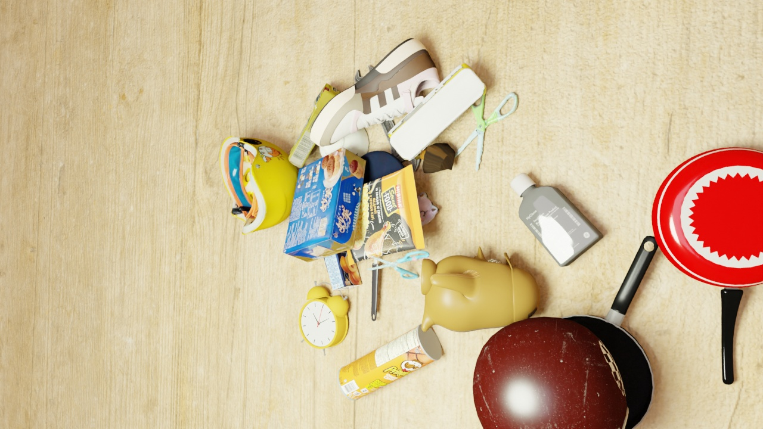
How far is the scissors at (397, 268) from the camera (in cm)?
107.2
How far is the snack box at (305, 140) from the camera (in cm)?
120.3
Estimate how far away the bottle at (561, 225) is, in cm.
96.1
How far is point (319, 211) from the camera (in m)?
1.10
